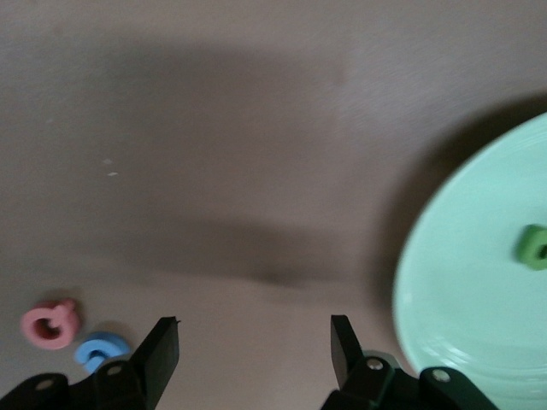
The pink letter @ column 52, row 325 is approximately 3.5 centimeters in width.
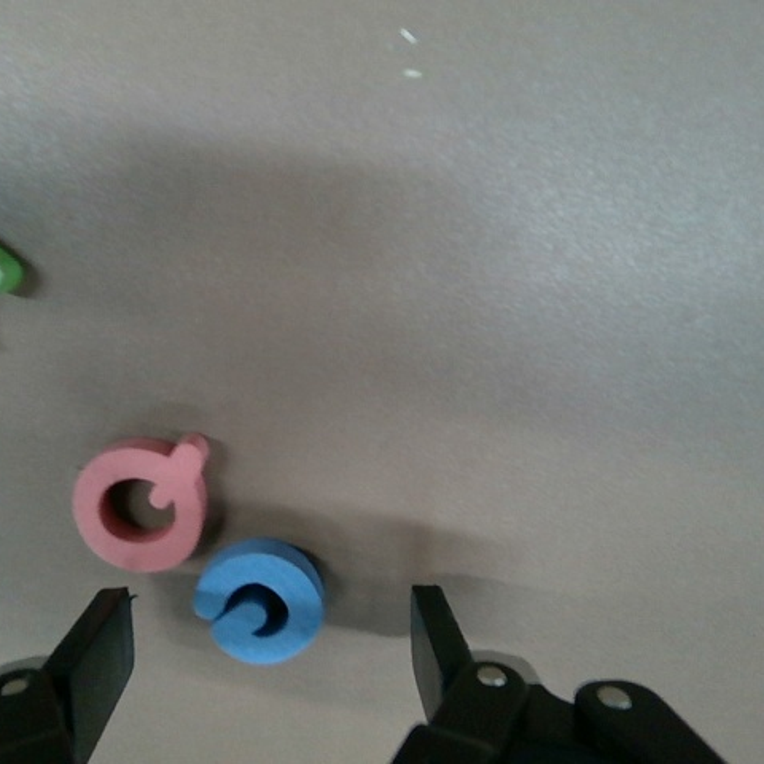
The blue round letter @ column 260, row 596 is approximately 3.1 centimeters in width.
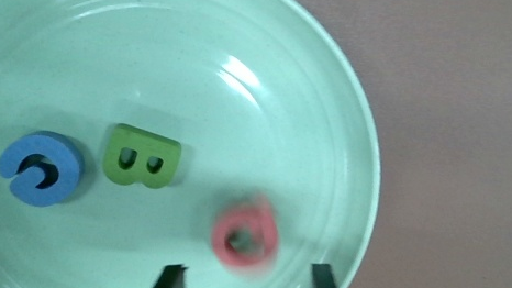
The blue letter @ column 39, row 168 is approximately 3.1 centimeters in width.
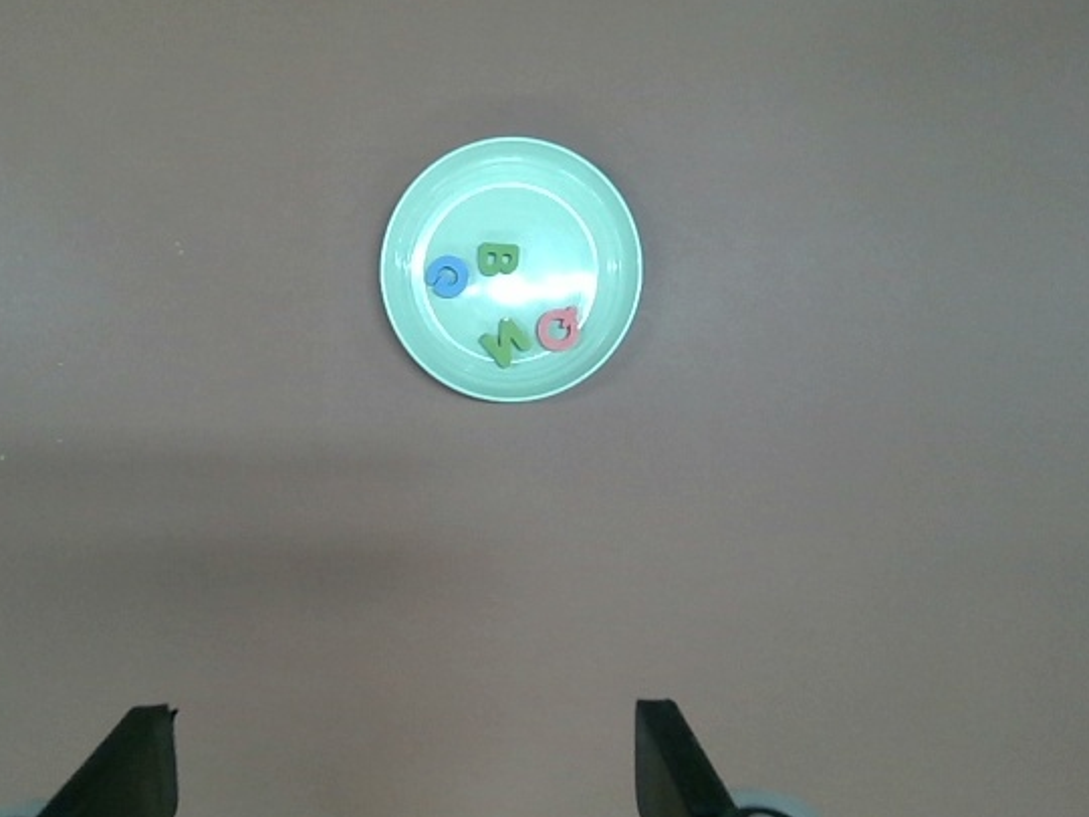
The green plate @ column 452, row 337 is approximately 19.9 centimeters in width.
